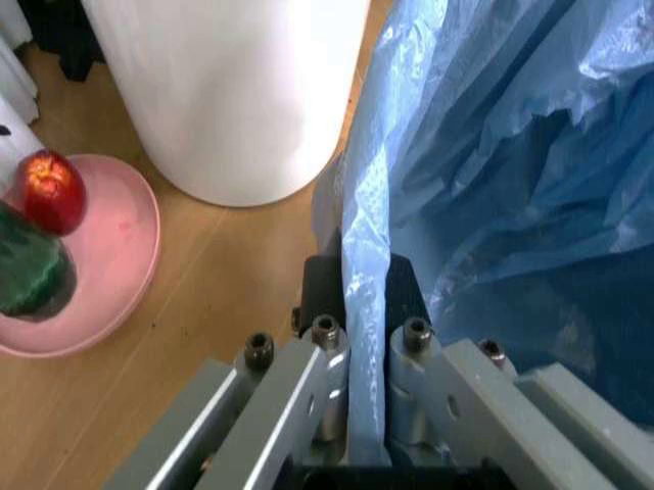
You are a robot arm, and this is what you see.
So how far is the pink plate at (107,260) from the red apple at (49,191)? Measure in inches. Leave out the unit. 3.4
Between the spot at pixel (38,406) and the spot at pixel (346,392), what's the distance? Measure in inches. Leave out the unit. 17.2
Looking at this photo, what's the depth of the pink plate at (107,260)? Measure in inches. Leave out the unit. 17.0
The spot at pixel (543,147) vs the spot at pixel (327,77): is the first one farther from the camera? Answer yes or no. No
